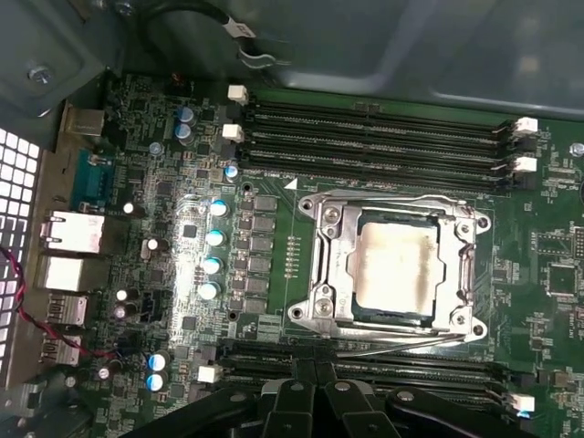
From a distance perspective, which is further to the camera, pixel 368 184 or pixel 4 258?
pixel 368 184

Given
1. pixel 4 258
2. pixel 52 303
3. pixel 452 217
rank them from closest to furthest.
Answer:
pixel 4 258 < pixel 52 303 < pixel 452 217

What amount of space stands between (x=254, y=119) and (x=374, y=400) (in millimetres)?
141

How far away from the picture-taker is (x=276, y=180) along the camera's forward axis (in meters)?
0.193

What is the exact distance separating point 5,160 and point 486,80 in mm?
214

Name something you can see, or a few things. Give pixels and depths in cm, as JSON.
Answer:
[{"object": "flat square cpu", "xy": [394, 266], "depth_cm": 18.2}, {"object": "thin retaining lever", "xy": [401, 348], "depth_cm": 18.4}, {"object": "green motherboard", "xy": [275, 137], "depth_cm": 19.4}]

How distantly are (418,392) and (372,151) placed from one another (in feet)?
0.406

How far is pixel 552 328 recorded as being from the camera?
0.624ft

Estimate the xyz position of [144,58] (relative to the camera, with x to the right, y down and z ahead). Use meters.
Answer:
(-0.075, -0.083, 0.181)

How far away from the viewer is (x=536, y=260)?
0.635ft

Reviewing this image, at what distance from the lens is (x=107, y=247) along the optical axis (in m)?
0.166

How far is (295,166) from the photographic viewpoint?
19.3 centimetres

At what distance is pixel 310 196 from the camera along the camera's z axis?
19.2cm

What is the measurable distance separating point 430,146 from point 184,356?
0.557 ft

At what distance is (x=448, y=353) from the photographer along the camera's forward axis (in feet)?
0.610

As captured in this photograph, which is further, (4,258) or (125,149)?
(125,149)

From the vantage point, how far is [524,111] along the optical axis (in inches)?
7.85

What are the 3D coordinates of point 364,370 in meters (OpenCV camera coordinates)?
(0.037, 0.074, 0.181)
